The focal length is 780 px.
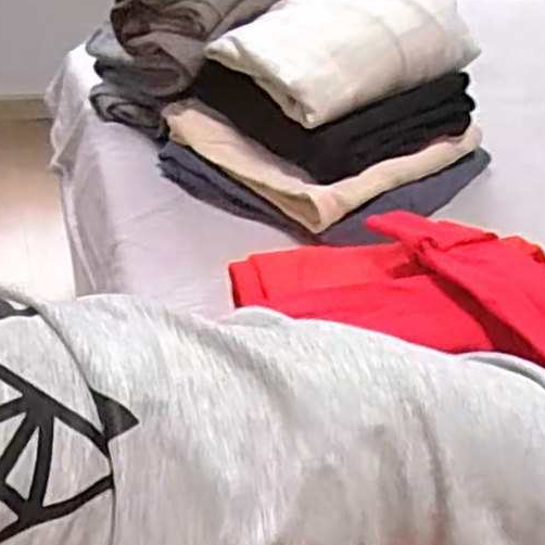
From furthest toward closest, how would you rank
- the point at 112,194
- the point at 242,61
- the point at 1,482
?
the point at 112,194
the point at 242,61
the point at 1,482

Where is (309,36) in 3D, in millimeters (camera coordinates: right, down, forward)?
(31, -190, 625)

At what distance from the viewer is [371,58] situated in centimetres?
60.9

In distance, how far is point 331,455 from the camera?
0.218 metres

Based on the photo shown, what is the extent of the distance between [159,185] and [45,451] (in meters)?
0.540

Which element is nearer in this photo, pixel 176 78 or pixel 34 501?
pixel 34 501

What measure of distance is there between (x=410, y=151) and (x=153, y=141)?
25.0cm

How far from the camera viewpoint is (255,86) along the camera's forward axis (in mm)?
641

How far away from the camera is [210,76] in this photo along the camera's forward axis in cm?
66.9

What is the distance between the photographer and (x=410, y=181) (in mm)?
652

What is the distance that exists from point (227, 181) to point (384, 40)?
0.565 ft

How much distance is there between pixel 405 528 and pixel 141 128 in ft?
1.938

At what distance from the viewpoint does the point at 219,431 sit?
209 millimetres

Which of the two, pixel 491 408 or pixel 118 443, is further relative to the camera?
pixel 491 408

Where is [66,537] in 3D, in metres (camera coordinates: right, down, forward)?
(-0.047, 0.061, 0.182)

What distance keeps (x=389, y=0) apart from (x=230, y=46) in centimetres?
13.6

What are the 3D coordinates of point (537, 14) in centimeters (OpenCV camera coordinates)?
(42.8, -41.5, 123.4)

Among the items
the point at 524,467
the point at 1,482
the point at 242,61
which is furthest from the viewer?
the point at 242,61

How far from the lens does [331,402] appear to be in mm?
223

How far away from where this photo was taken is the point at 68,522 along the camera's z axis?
18.1cm

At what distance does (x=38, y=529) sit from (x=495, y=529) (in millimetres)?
140

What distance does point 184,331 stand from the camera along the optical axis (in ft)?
0.757
